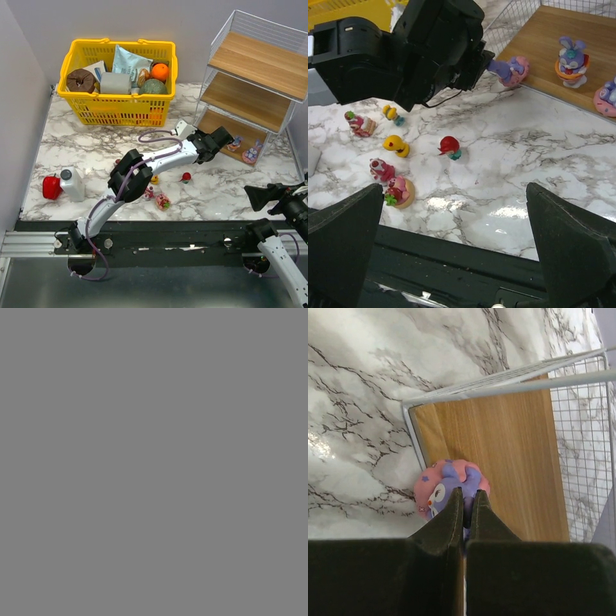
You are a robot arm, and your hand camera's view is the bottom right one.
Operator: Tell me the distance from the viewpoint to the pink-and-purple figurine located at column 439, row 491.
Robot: 17.4 cm.
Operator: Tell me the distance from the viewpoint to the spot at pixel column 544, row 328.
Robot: 30.8 cm.
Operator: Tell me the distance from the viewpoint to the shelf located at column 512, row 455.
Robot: 27.5 cm.
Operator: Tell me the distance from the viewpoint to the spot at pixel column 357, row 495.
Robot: 19.0 cm.
